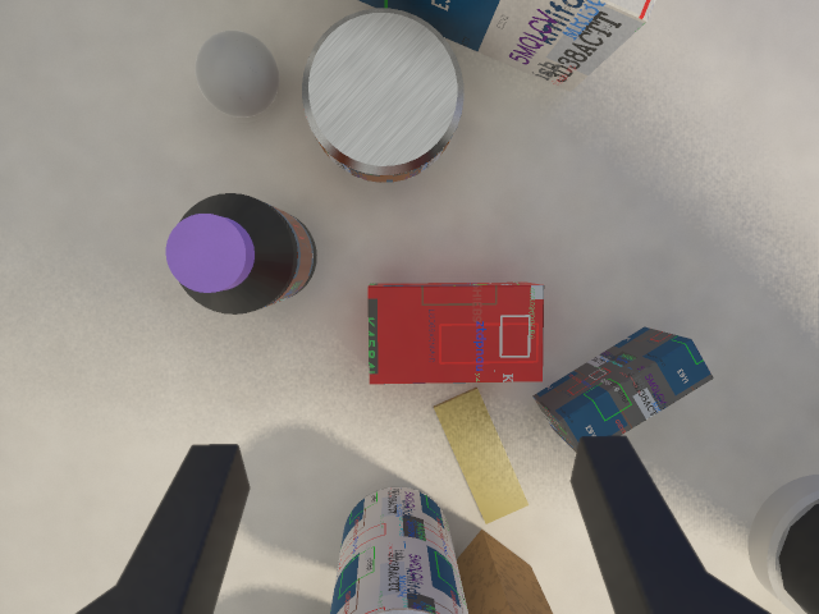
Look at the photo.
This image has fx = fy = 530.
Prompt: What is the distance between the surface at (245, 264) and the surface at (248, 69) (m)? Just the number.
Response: 0.121

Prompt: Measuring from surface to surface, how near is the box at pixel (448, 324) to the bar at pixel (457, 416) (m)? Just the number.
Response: 0.011

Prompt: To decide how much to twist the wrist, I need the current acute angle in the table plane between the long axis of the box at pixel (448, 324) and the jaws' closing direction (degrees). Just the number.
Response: 1

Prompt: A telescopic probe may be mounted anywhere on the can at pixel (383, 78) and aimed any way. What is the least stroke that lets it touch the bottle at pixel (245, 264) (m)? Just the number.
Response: 0.039

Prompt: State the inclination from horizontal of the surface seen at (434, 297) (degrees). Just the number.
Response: 0

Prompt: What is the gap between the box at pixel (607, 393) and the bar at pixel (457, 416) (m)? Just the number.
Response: 0.029

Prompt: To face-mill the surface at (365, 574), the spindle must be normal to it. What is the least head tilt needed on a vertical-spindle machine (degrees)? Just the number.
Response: 90

